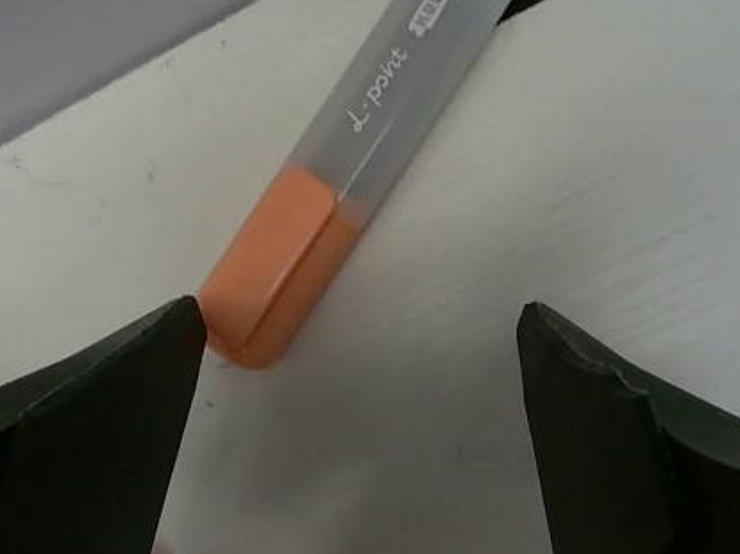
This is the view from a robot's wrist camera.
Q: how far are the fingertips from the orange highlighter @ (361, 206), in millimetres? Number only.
28
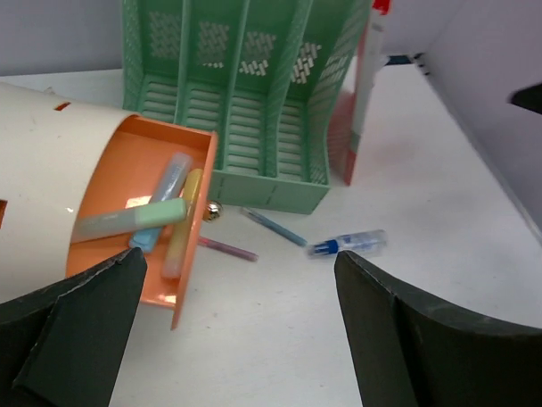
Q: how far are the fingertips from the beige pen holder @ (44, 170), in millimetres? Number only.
205
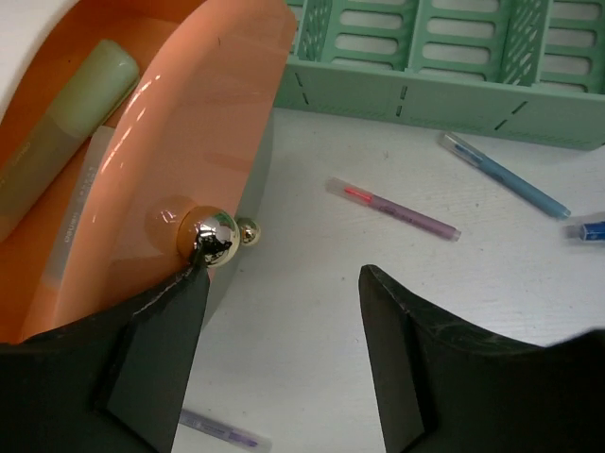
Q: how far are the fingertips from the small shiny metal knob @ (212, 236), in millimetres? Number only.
34
